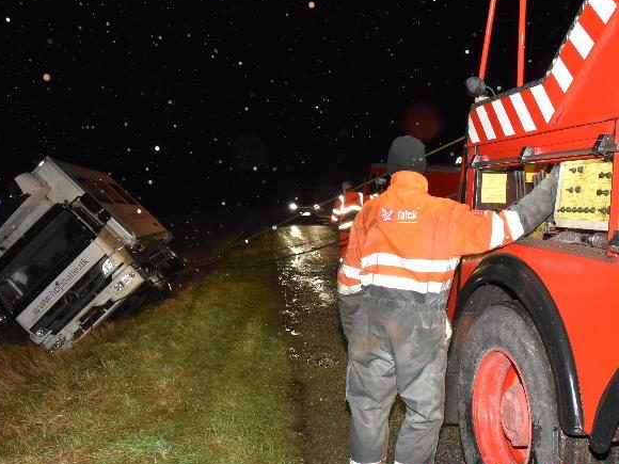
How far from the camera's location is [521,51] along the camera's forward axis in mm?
2860

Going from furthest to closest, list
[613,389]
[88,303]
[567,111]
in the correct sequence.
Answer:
[88,303]
[567,111]
[613,389]

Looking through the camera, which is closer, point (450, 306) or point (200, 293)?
point (450, 306)

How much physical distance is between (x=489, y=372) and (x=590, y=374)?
37.0 inches

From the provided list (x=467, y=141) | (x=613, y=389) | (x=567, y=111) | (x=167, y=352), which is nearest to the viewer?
(x=613, y=389)

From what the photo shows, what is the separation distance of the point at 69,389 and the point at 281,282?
547 cm

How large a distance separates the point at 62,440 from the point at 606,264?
3.82 metres

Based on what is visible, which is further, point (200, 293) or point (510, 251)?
point (200, 293)

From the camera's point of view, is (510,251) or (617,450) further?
(510,251)

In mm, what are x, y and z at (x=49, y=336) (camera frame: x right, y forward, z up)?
(-3960, 7454, -1594)

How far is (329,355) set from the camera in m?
5.74

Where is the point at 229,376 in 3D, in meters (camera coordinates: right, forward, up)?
(-0.80, 5.03, -1.45)

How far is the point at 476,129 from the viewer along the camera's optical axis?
10.5 feet

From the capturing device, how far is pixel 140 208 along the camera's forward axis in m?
10.3

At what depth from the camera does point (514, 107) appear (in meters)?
2.74

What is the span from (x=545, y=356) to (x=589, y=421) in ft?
1.21

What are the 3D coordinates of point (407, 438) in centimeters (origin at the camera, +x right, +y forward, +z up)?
(53, 280, -113)

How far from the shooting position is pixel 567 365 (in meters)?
2.10

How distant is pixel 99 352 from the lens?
6017mm

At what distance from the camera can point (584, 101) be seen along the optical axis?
221 centimetres

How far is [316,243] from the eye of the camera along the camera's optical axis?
15.6 meters

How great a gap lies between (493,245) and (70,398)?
404 centimetres

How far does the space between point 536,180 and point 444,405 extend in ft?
4.62
